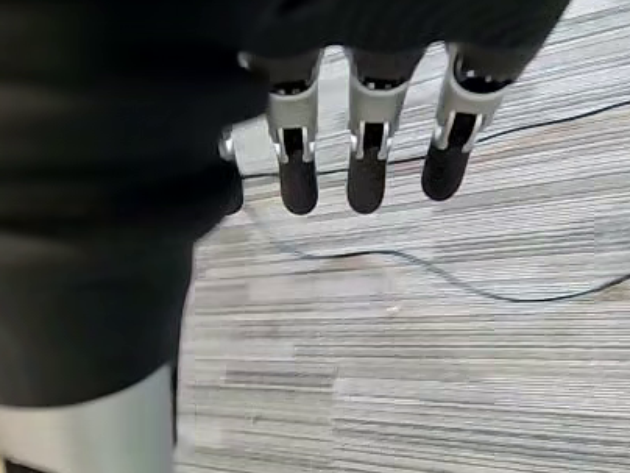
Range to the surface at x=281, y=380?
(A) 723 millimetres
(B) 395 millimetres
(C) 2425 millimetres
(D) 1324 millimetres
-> A
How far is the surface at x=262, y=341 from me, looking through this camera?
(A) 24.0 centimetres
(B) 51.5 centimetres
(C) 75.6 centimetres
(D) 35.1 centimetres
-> C
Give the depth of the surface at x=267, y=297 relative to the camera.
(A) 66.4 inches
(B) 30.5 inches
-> B
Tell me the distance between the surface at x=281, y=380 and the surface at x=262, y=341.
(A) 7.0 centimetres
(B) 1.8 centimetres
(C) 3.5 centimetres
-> A
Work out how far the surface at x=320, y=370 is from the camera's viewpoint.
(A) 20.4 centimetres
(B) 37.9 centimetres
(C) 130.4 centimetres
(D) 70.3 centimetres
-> D
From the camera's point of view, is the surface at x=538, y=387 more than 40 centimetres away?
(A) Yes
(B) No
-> A
